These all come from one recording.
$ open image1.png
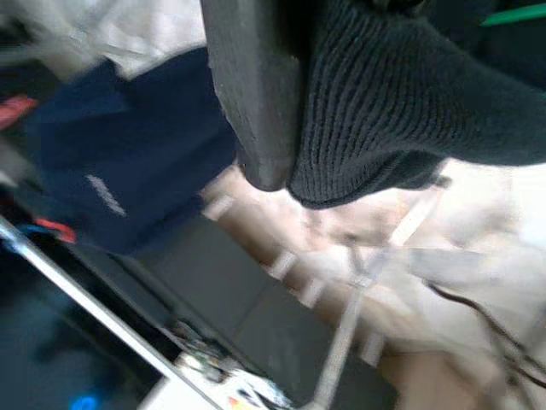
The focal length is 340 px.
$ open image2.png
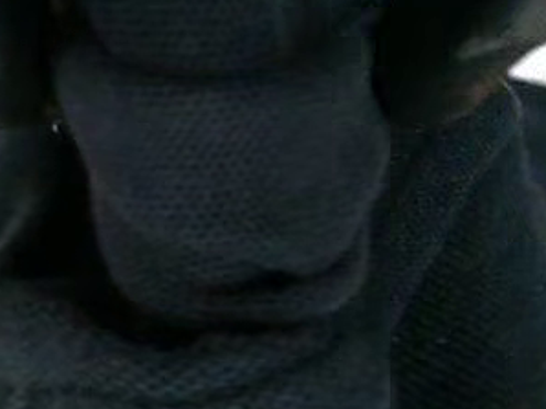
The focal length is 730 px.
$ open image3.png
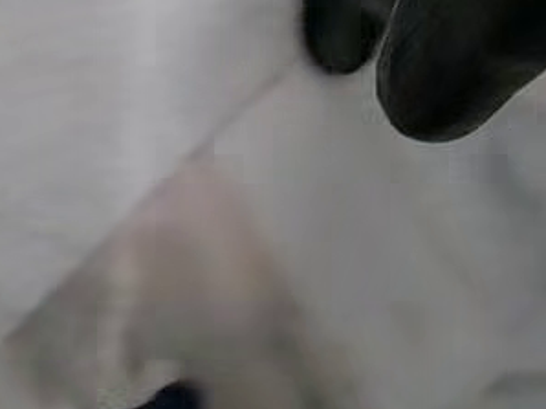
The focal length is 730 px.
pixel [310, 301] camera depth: 62cm
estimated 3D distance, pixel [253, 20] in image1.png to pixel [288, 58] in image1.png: 1cm
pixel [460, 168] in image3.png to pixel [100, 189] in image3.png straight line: 30cm
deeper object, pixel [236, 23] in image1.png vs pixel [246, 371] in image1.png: Pixel [246, 371] in image1.png
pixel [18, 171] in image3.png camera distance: 59cm
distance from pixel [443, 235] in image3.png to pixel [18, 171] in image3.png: 35cm
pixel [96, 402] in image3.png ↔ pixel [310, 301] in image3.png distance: 20cm
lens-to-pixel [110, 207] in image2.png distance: 7cm
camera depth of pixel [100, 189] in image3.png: 60cm
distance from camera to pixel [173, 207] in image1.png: 91cm
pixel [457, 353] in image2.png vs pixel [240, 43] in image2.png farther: Pixel [457, 353] in image2.png
